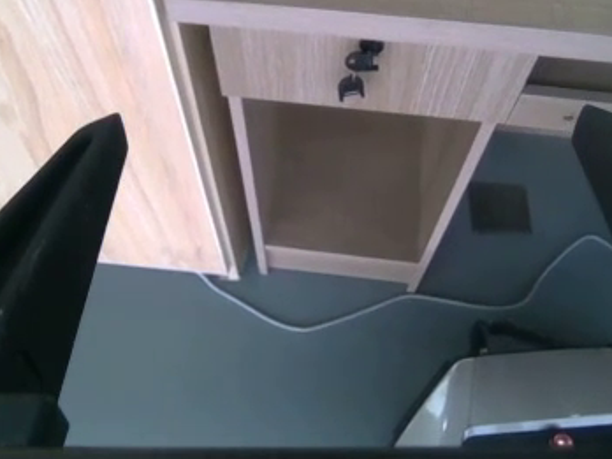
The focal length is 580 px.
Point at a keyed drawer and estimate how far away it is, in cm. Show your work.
Location: (437, 81)
Edges: (217, 61), (520, 89)
Size in pixels = sqrt((520 - 217)^2 + (89 - 61)^2) = 304 px
Actual size ≈ 28.6 cm
Depth = focal length * actual size / size in pixels = 580 * 28.6 / 304 = 54.6 cm
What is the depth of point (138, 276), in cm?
109.0
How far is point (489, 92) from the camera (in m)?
0.549
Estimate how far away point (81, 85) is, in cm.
59.0
